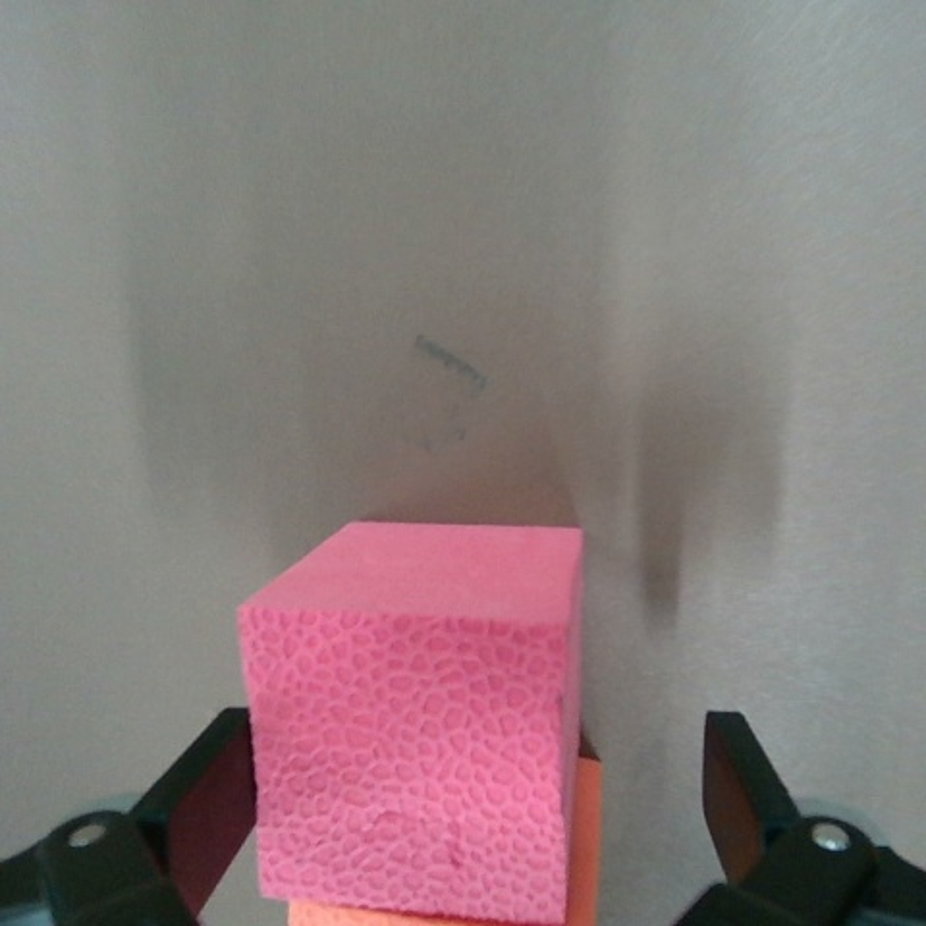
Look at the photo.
[request] In the picture, do the jaws of the gripper sit to the left or to the right of the pink block near <411, 656>?
[reply] Right.
[request] In the frame, are the jaws right or left of the orange block near <587, 815>?
[reply] Left.
[request] In this photo, which way must the pink block near <411, 656> travel vertically to reach the orange block near <587, 815>: up or down?
[reply] Down.
